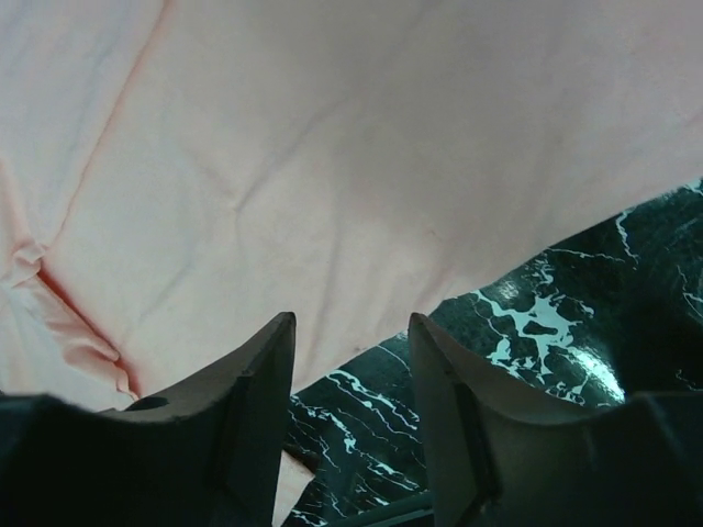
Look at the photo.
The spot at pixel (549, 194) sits 193 millimeters from the camera.
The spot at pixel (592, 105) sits 169 millimeters from the camera.
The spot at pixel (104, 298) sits 331 millimeters from the camera.
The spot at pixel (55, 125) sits 250 millimeters from the camera.
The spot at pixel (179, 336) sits 331 millimeters from the camera.
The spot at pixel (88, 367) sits 350 millimeters from the camera.
